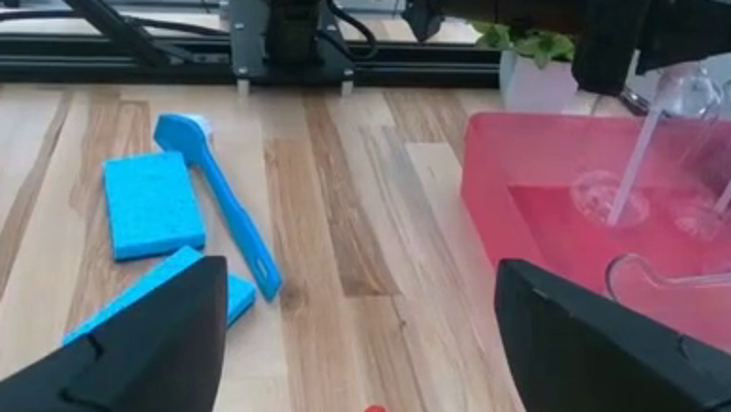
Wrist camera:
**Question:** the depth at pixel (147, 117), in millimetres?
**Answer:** Maybe 519 mm.

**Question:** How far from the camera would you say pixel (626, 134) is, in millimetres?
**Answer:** Somewhere near 497 mm.

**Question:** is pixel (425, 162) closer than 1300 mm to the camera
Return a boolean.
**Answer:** True

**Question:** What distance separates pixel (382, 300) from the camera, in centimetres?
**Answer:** Maybe 39.8 cm.

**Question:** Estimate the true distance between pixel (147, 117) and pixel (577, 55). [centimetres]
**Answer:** Approximately 35.9 cm.

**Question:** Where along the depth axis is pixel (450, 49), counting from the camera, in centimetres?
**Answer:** That's 64.7 cm.

